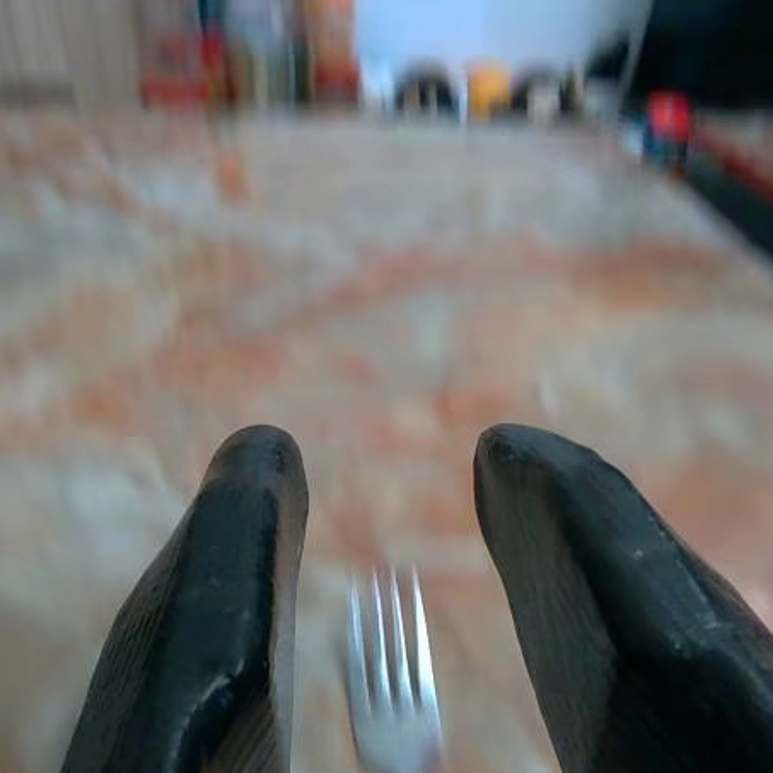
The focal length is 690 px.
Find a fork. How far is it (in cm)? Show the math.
Pixel: (395, 690)
Edge pixels: (349, 702), (435, 690)
Span in pixels = √((435 − 349)² + (702 − 690)²) = 87 px
Physical span ≈ 2.3 cm
Depth = focal length × physical span ÷ span in pixels = 690 × 2.3 ÷ 87 = 18.2 cm
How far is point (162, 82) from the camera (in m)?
1.121
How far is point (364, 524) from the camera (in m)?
0.233
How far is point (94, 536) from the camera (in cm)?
22.7
